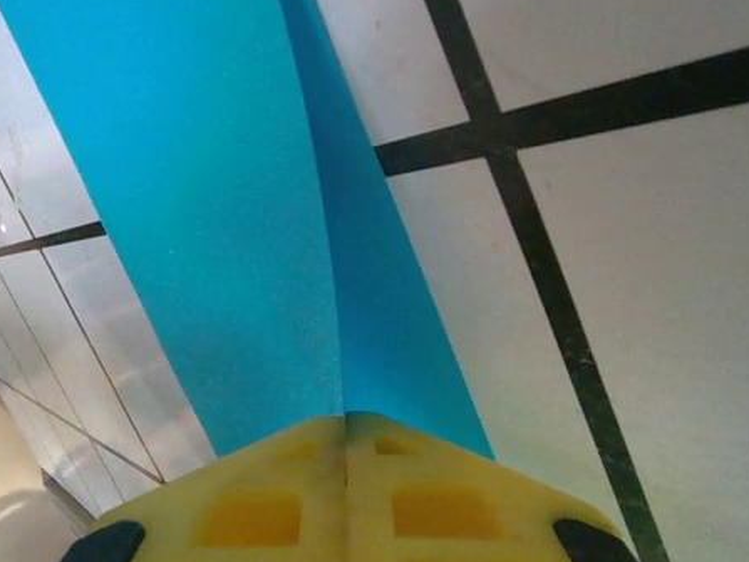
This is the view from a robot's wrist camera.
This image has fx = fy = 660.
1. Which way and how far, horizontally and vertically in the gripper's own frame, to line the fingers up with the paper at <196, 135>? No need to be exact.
left: 2 cm; up: 4 cm
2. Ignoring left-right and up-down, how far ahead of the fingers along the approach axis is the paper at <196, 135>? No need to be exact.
roughly 3 cm
